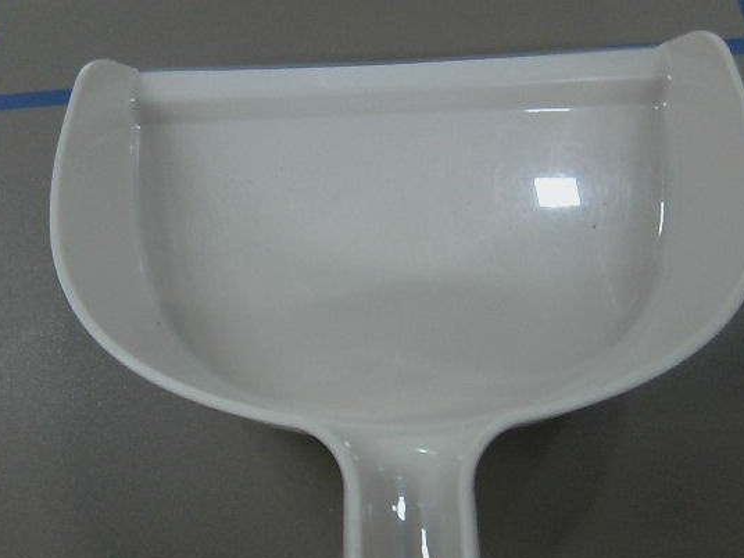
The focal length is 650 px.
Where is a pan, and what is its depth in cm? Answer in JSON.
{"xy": [404, 236], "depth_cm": 25.0}
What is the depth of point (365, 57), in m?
0.313
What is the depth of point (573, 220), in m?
0.249
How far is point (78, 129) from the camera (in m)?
0.234
